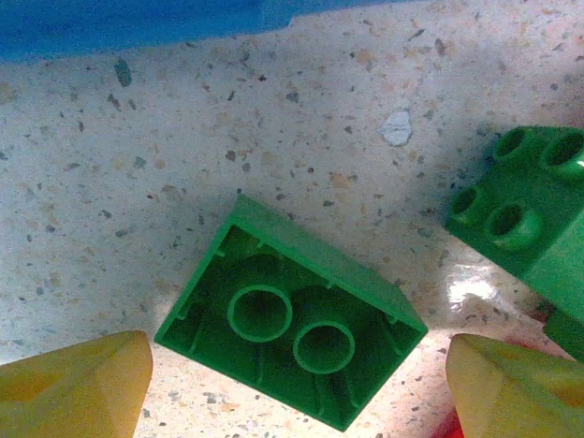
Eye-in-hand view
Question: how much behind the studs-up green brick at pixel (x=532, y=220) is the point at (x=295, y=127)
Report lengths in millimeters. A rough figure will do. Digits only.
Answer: 21

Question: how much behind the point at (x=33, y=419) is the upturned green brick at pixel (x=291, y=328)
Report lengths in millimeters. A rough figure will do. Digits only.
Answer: 27

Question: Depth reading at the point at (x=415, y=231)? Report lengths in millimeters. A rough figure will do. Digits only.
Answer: 94

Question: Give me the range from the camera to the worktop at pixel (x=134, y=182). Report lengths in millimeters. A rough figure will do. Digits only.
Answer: 87

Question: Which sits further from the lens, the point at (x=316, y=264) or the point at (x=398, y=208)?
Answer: point at (x=398, y=208)

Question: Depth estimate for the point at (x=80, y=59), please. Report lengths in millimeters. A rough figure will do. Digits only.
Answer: 79

